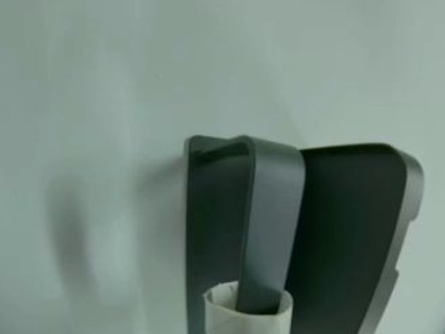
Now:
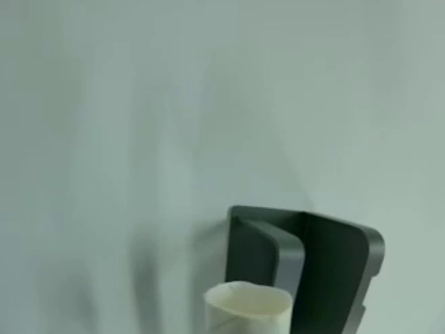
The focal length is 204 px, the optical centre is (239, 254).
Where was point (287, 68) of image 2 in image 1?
out of view
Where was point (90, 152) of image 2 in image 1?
out of view
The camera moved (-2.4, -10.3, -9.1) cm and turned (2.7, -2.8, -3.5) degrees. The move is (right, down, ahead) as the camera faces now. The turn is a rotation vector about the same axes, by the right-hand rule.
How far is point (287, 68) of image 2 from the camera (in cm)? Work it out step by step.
Same point in image 1: out of view, so can't triangulate
Depth by eye ≈ 14.6 cm
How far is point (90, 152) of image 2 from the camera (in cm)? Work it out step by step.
Same point in image 1: out of view, so can't triangulate
Depth by eye ≈ 13.2 cm
